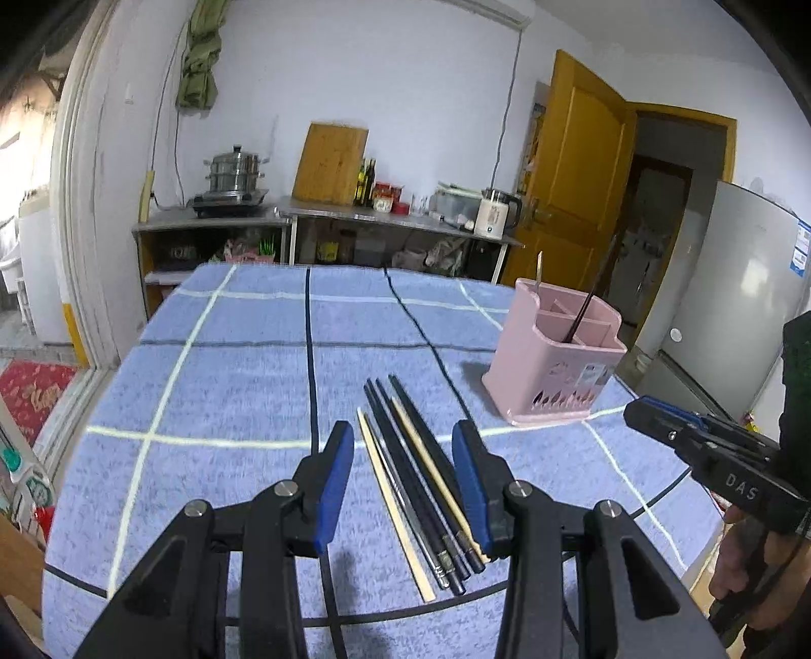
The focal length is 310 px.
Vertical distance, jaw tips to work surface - 4.9 inches
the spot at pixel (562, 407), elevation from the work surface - 0.8 inches
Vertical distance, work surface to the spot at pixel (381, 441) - 0.0 inches
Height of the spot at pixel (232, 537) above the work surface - 5.6 inches
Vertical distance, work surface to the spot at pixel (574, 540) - 6.3 inches
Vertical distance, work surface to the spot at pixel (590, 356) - 3.8 inches
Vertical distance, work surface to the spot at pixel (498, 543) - 6.2 inches
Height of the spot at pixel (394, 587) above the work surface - 0.0 inches
